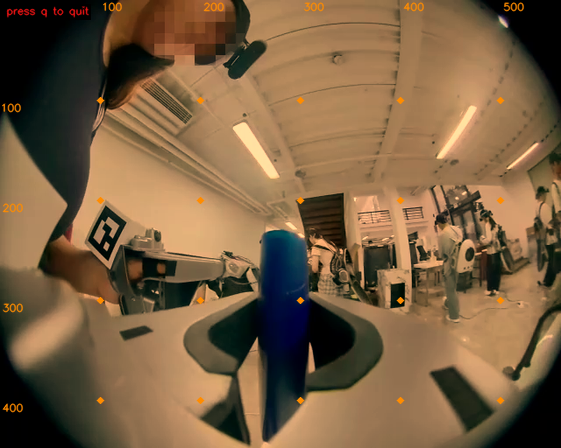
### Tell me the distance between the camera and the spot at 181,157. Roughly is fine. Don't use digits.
Five feet

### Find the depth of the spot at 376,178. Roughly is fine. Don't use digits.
Eight feet

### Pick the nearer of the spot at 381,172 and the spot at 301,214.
The spot at 381,172

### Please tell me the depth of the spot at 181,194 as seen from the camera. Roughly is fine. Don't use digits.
Seven feet

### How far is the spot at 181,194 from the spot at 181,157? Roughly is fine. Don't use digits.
Two feet

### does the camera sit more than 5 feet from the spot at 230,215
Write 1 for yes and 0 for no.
1

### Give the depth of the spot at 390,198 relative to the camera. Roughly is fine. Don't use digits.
Eight feet

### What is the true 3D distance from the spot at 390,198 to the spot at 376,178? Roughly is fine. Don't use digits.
Two feet

